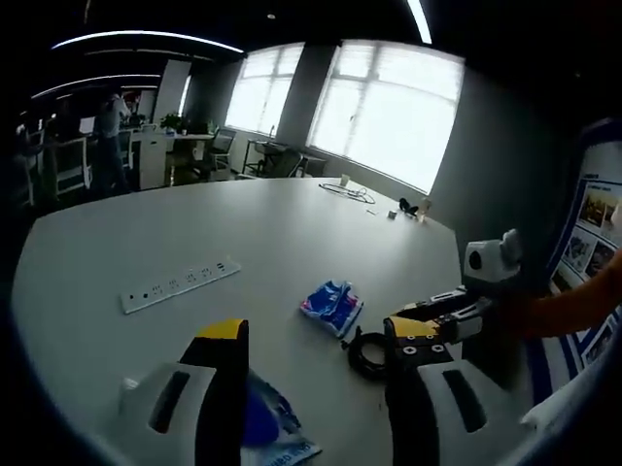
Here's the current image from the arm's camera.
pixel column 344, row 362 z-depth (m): 0.31
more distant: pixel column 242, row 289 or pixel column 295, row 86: pixel column 295, row 86
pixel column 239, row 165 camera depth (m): 2.99
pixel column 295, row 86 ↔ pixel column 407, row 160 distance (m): 2.01
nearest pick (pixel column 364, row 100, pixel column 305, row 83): pixel column 364, row 100
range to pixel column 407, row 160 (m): 2.05
